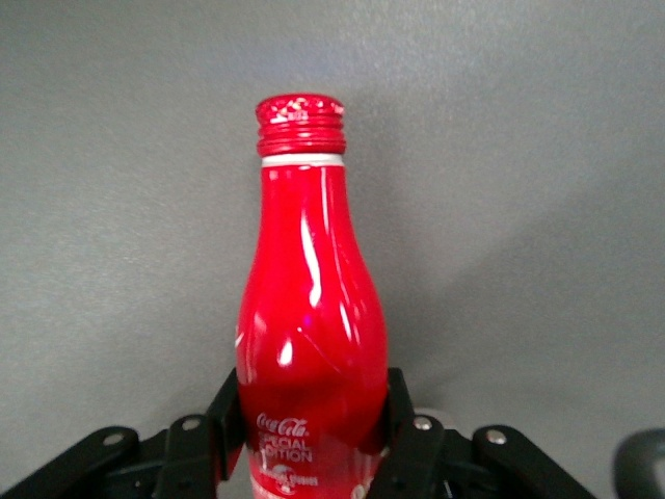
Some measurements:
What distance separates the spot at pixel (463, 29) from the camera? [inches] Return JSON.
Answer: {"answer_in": 5.8}
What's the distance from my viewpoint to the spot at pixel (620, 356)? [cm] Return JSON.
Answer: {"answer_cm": 16.3}
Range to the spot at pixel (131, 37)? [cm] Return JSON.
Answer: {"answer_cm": 14.9}
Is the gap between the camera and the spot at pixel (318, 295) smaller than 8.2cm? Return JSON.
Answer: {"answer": false}
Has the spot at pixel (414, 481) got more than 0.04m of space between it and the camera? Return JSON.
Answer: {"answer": true}
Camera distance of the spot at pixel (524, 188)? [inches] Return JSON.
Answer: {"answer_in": 6.1}
